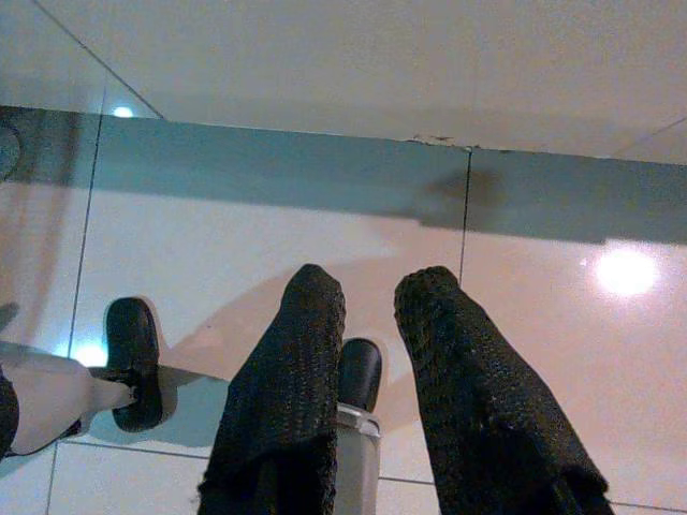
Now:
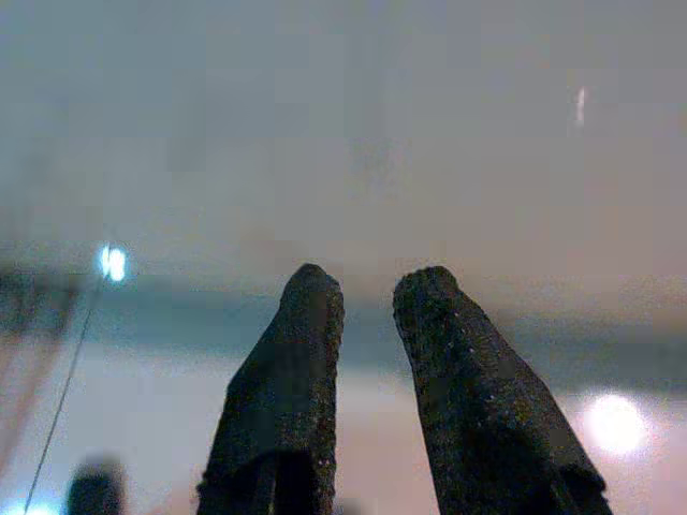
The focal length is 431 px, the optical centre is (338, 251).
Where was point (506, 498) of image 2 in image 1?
on the gripper
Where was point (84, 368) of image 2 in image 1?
[112, 195]
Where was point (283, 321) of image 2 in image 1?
on the gripper
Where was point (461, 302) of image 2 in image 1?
on the gripper
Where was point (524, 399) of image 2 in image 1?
on the gripper
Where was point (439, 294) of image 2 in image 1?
on the gripper
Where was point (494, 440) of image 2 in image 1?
on the gripper
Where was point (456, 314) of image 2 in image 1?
on the gripper
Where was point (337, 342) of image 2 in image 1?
on the gripper
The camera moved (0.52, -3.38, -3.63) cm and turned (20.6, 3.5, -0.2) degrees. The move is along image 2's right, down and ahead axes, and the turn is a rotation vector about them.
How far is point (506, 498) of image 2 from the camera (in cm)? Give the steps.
Same point in image 1: it moves with the camera, so can't triangulate
Estimated depth ≈ 6.0 cm
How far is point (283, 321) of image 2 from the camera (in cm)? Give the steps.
Same point in image 1: it moves with the camera, so can't triangulate
Estimated depth ≈ 7.7 cm
